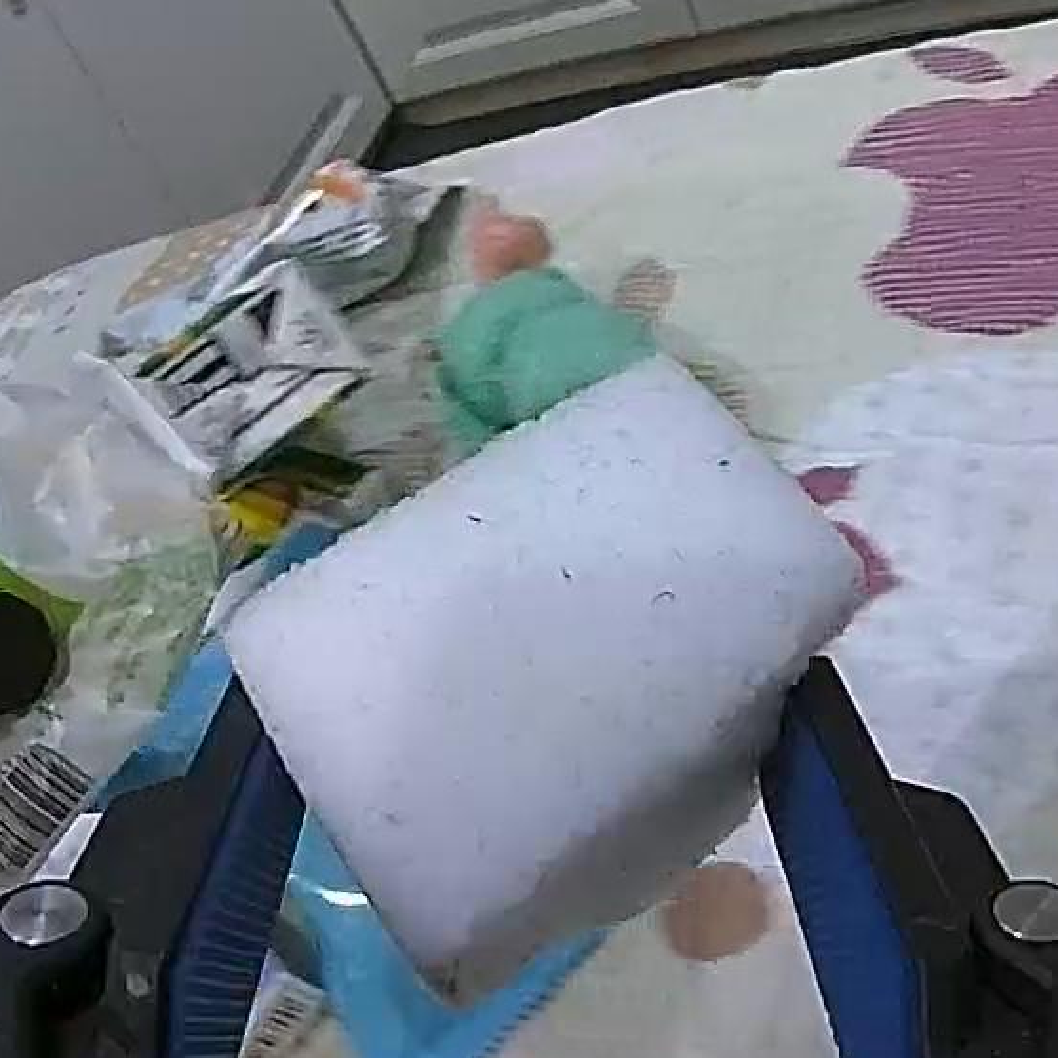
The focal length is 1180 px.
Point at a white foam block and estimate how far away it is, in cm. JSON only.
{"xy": [543, 657], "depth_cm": 10.3}
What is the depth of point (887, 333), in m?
0.30
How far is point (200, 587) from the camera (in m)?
0.18
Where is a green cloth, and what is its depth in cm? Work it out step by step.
Position in the image: (535, 345)
Edges: (441, 388), (605, 301)
Size in the image = sqrt((605 - 441)^2 + (388 - 301)^2) = 186 px
Physical size ≈ 4.6 cm
Depth = focal length * physical size / size in the image = 1180 * 4.6 / 186 = 29.2 cm
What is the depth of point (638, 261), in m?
0.36
